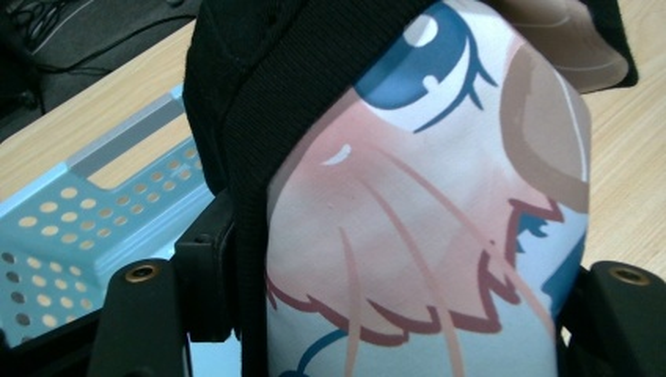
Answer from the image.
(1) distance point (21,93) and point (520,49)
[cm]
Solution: Roughly 176.4cm in a straight line.
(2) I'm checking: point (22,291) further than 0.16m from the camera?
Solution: yes
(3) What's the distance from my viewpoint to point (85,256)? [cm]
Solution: Somewhere near 26.4cm.
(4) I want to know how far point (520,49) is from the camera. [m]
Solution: Approximately 0.054m.
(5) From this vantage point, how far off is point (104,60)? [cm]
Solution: I'd estimate 138.6cm.
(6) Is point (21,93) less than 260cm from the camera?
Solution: yes
